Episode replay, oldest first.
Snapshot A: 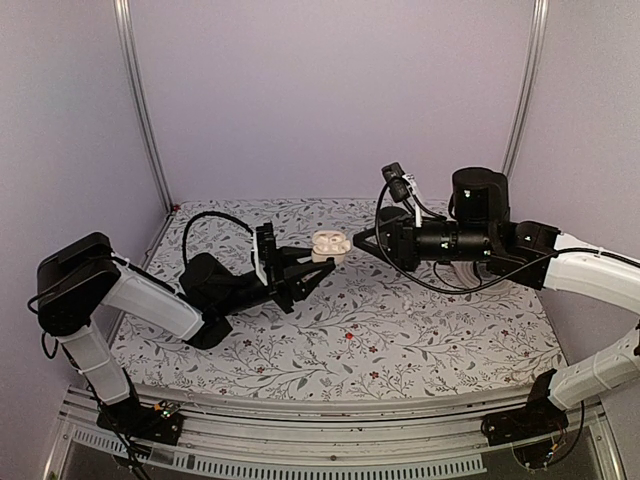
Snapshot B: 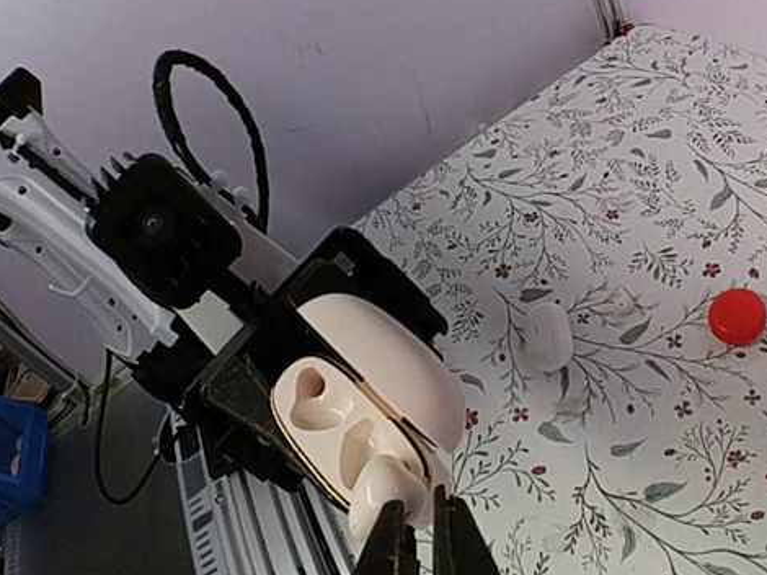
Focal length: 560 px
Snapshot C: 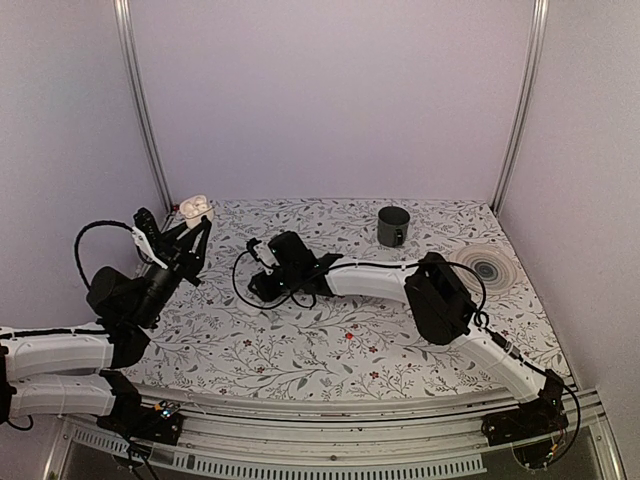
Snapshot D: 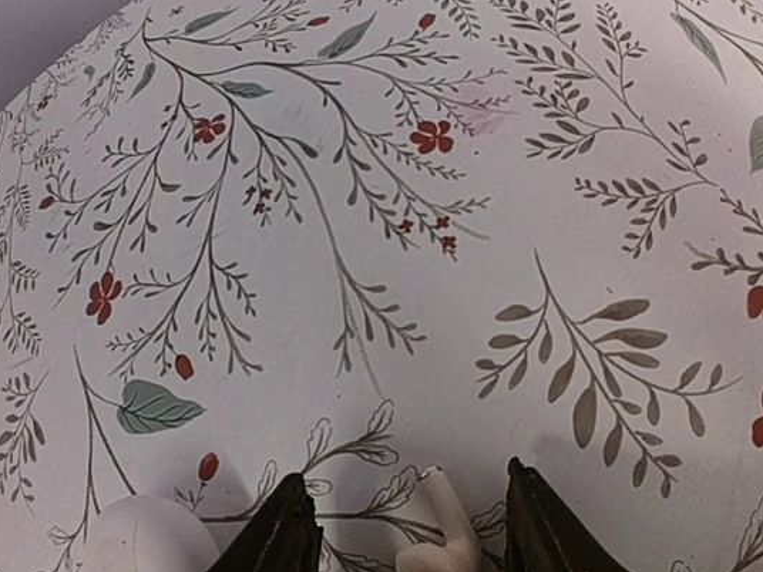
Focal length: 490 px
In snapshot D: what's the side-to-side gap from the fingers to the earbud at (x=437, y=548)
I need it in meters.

0.006 to the right

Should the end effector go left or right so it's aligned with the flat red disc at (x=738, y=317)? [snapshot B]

right

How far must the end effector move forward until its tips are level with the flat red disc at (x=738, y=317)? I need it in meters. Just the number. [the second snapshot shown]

0.256

